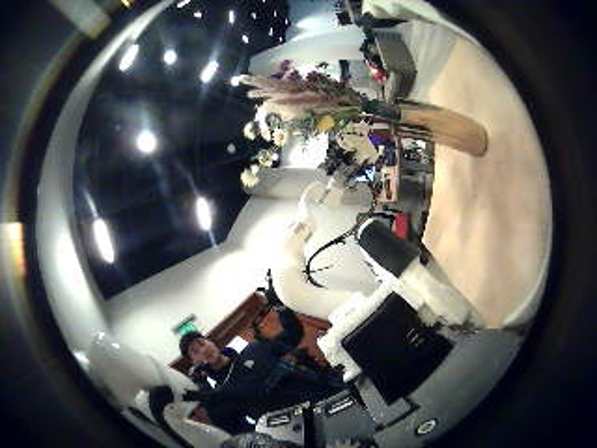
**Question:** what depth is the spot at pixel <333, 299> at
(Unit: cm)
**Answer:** Close to 33.4 centimetres.

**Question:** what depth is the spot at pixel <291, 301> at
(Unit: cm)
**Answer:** Close to 35.0 centimetres.

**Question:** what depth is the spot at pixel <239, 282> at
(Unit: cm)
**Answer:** Close to 172.7 centimetres.

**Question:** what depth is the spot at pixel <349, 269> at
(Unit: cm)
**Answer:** Close to 180.8 centimetres.

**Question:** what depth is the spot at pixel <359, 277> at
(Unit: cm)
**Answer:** Close to 171.2 centimetres.

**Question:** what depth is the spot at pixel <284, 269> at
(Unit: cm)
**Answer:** Close to 41.5 centimetres.

